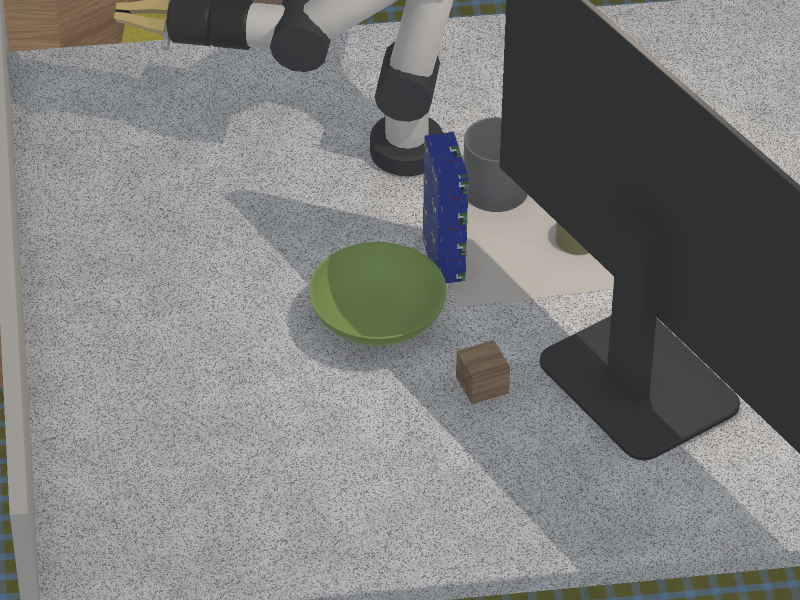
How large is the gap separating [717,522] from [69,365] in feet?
2.727

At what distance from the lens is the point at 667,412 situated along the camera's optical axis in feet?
12.313

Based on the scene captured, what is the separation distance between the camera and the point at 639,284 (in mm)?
3629

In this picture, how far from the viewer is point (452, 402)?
12.389ft

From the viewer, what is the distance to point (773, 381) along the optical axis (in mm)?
3510

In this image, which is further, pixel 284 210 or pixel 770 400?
pixel 284 210

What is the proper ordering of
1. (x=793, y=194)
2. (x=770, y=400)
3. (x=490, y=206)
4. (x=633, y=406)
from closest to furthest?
(x=793, y=194), (x=770, y=400), (x=633, y=406), (x=490, y=206)

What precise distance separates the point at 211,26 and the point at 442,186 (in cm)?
39.0

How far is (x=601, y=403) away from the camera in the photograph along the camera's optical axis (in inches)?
148.15

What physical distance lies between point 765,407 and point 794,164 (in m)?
0.630

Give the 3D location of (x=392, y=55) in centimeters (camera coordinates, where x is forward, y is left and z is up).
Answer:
(397.4, 1.0, 31.8)

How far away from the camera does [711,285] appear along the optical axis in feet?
11.617

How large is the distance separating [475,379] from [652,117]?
17.25 inches

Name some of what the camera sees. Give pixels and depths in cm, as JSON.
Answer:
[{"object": "box", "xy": [445, 205], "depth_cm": 382.5}, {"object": "bowl", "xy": [377, 293], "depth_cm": 390.5}]

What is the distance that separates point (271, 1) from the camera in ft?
15.743

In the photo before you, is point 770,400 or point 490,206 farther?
point 490,206

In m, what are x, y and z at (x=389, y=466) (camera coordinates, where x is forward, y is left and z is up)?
(3.700, 0.013, -0.202)

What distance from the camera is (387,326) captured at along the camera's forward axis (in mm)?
3863
